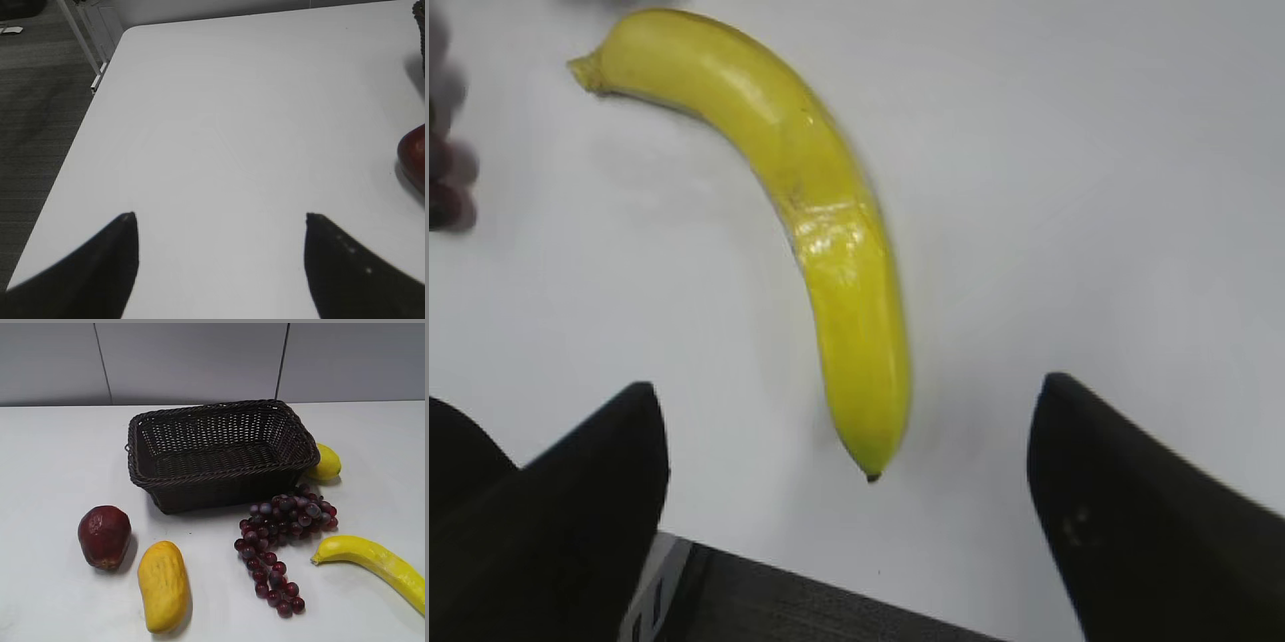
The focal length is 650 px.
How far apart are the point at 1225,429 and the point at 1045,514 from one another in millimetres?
194

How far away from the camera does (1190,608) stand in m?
0.07

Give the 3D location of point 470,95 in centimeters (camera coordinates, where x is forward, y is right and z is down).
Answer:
(25.1, -14.8, -7.6)

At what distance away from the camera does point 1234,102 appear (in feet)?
0.84

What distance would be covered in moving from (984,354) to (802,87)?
12.4 centimetres

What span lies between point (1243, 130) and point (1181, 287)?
6.5 cm

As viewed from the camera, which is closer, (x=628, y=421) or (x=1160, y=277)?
(x=628, y=421)

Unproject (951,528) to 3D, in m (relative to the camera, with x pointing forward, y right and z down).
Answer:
(0.272, 0.038, 0.096)

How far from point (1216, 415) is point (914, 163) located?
0.16 metres

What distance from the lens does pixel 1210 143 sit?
0.26 meters

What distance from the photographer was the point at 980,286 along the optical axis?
0.26 metres

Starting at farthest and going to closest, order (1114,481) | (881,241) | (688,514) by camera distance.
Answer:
(688,514) → (881,241) → (1114,481)

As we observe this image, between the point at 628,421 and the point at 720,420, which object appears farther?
the point at 720,420

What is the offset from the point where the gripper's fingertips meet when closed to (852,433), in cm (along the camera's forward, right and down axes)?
(11.6, -0.2, 2.4)

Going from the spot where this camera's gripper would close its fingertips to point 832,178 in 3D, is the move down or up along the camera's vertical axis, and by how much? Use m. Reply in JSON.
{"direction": "up", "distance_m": 0.066}

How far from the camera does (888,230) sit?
258 mm

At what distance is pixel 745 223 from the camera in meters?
0.26

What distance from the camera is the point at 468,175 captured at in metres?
0.25

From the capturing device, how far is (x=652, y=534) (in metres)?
0.11

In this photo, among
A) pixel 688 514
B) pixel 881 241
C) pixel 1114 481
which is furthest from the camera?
pixel 688 514

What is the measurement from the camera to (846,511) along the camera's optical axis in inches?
10.64

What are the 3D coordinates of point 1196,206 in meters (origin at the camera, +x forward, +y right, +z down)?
(0.260, 0.133, -0.035)

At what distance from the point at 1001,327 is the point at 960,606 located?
119mm

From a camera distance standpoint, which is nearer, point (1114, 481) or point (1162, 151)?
point (1114, 481)

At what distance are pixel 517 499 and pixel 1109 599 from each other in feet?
0.26

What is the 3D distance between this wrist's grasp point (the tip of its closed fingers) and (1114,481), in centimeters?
4.7

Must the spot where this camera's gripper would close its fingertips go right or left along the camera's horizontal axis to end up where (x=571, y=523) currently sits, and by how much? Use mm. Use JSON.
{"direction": "left", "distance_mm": 35}
